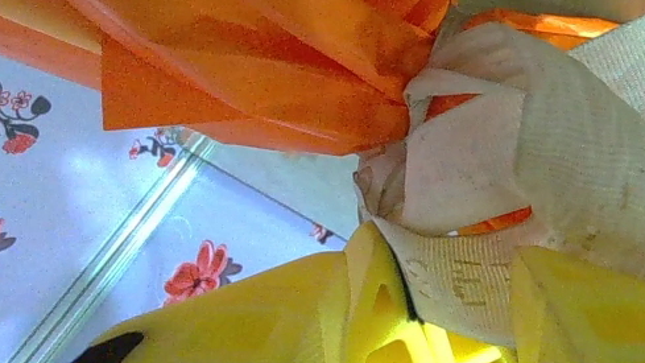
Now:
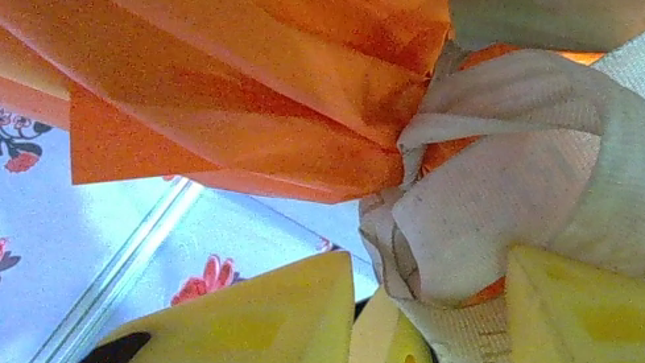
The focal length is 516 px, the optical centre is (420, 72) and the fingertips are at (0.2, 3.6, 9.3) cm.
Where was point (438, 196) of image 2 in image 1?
[440, 140]
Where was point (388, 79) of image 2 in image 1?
[398, 35]
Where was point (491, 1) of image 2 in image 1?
out of view
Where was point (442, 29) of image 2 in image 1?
out of view
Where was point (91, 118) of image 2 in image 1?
[121, 69]
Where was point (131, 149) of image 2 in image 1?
[157, 97]
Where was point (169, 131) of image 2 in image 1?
[199, 77]
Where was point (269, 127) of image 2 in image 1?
[290, 76]
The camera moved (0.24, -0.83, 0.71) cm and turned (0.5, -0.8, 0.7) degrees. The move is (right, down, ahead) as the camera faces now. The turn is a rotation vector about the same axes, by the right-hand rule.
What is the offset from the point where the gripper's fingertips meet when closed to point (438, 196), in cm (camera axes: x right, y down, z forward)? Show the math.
In image 1: (440, 140)
Lens distortion: small
Corrected for the turn = (440, 140) rotated by (-0.5, 0.8, -0.7) degrees = (448, 144)
Parallax in y = 144 - 196 = -52 px
Pixels from centre = 144 - 72 = 72 px
Depth = (focal length * move down - pixels from centre * move ahead) / parallax = (516 * (-0.83) - 72 * 0.71) / (-52) = (-428.28 - 51.12) / (-52) = -479.4 / (-52) = 9.2 cm
Right of the camera = (x - centre x) * depth / focal length = (438 - 420) * 9.2 / 516 = 0.3 cm
Down from the camera = (y - centre y) * depth / focal length = (196 - 72) * 9.2 / 516 = 2.2 cm
Offset = (right, down, depth) - fingertips = (0.3, 2.2, 9.2) - (0.2, 3.6, 9.3) = (0.1, -1.4, -0.1) cm
Between the fingers? maybe
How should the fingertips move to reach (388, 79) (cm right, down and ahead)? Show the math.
In image 1: (398, 35)
Lens distortion: small
Corrected for the turn = (398, 35) rotated by (-0.5, 0.8, -0.7) degrees = (405, 40)
Parallax in y = 40 - 79 = -39 px
Pixels from centre = 40 - 72 = -32 px
Depth = (focal length * move down - pixels from centre * move ahead) / parallax = (516 * (-0.83) - (-32) * 0.71) / (-39) = (-428.28 - (-22.72)) / (-39) = -405.56 / (-39) = 10.4 cm
Right of the camera = (x - centre x) * depth / focal length = (388 - 420) * 10.4 / 516 = -0.6 cm
Down from the camera = (y - centre y) * depth / focal length = (79 - 72) * 10.4 / 516 = 0.1 cm
Offset = (right, down, depth) - fingertips = (-0.6, 0.1, 10.4) - (0.2, 3.6, 9.3) = (-0.8, -3.5, 1.1) cm
Between the fingers? no
